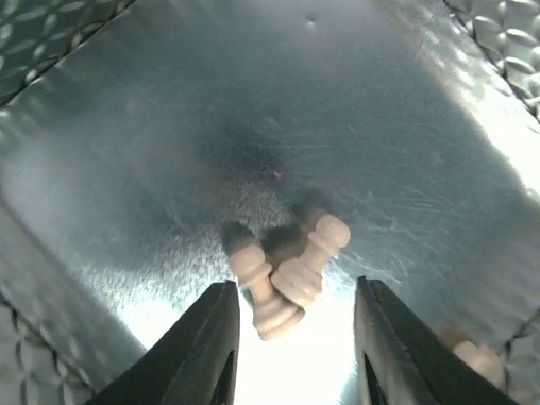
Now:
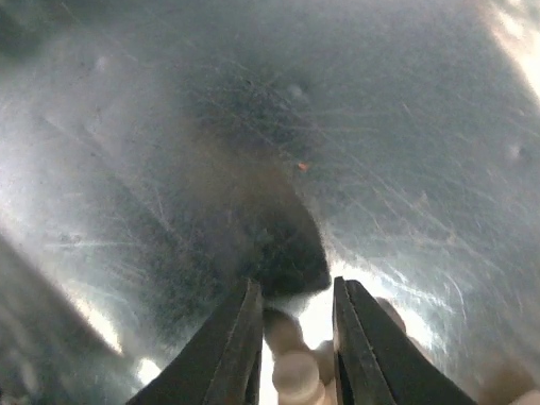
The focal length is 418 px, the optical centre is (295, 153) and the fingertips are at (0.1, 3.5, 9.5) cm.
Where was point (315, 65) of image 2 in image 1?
[283, 101]
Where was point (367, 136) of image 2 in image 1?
[324, 151]
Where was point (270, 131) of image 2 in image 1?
[252, 150]
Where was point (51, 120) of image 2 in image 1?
[94, 149]
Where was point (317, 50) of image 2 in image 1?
[284, 90]
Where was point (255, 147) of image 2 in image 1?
[242, 162]
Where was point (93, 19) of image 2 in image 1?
[124, 76]
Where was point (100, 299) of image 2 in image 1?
[129, 280]
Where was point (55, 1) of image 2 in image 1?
[98, 66]
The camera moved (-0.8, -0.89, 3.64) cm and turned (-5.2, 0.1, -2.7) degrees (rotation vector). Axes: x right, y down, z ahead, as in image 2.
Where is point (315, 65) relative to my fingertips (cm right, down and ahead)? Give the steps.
Match in image 1: (283, 101)
Lens distortion: small
Without the rotation = (283, 101) rotated by (5.2, -0.1, 2.7) degrees = (285, 61)
Disparity in x = 285 − 315 = -30 px
Pixels from centre = 285 − 295 = -10 px
Depth = (focal length × move right − pixels from centre × move ahead) ÷ disparity = (418 × (-0.8) − (-10) × 3.64) ÷ (-30) = (-334.4 − (-36.4)) ÷ (-30) = -298 ÷ (-30) = 9.9 cm
Right of the camera = (x − centre x) × depth ÷ focal length = (315 − 295) × 9.9 ÷ 418 = 0.5 cm
Down from the camera = (y − centre y) × depth ÷ focal length = (65 − 153) × 9.9 ÷ 418 = -2.1 cm
Offset = (right, down, depth) − fingertips = (0.5, -2.1, 9.9) − (0.1, 3.5, 9.5) = (0.4, -5.6, 0.4) cm
If I closed now, would that point be between the fingertips? no
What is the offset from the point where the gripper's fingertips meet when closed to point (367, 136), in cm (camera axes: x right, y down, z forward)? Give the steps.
Match in image 1: (324, 151)
Lens distortion: small
Without the rotation = (324, 151) rotated by (5.2, -0.1, 2.7) degrees = (324, 114)
Disparity in x = 324 − 367 = -43 px
Pixels from centre = 324 − 295 = 29 px
Depth = (focal length × move right − pixels from centre × move ahead) ÷ disparity = (418 × (-0.8) − 29 × 3.64) ÷ (-43) = (-334.4 − 105.56) ÷ (-43) = -439.96 ÷ (-43) = 10.2 cm
Right of the camera = (x − centre x) × depth ÷ focal length = (367 − 295) × 10.2 ÷ 418 = 1.8 cm
Down from the camera = (y − centre y) × depth ÷ focal length = (136 − 153) × 10.2 ÷ 418 = -0.4 cm
Offset = (right, down, depth) − fingertips = (1.8, -0.4, 10.2) − (0.1, 3.5, 9.5) = (1.7, -3.9, 0.7) cm
If I closed now, would that point be between the fingertips? no
